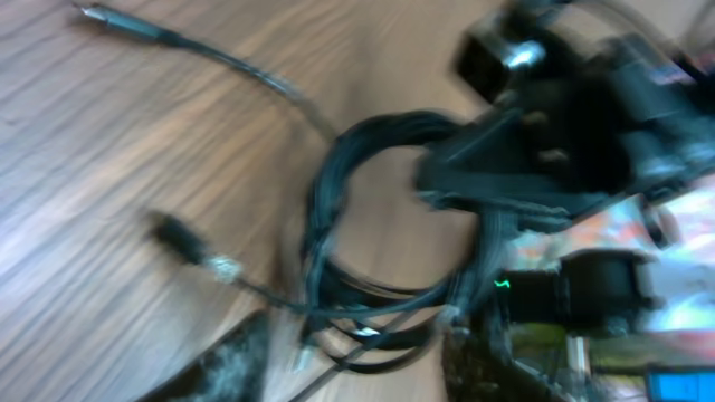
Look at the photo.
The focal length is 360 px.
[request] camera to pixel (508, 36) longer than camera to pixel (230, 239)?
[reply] Yes
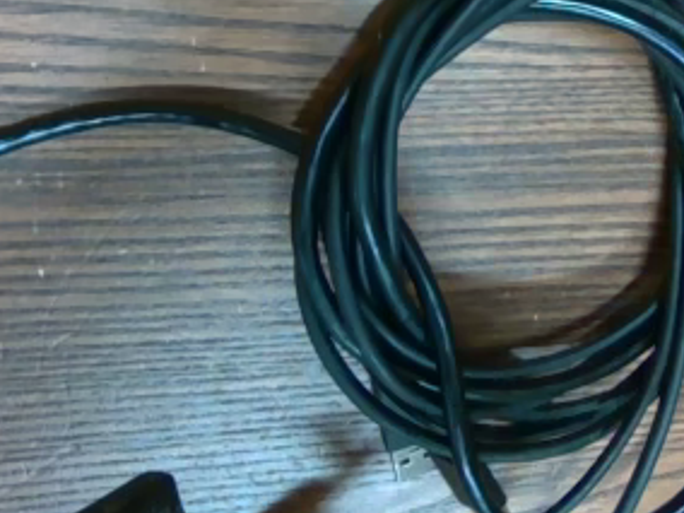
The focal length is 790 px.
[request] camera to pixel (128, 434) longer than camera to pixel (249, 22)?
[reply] Yes
